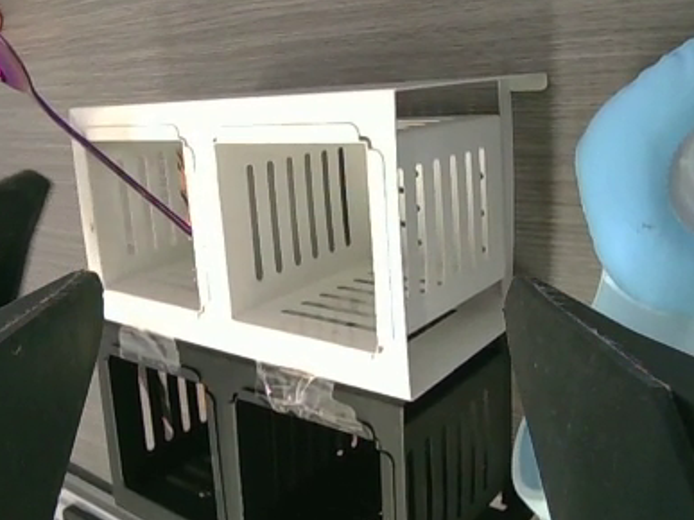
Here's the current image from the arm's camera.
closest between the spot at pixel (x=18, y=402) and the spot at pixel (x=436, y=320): The spot at pixel (x=18, y=402).
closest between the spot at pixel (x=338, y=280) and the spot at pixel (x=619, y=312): The spot at pixel (x=619, y=312).
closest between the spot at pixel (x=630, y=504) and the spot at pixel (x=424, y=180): The spot at pixel (x=630, y=504).
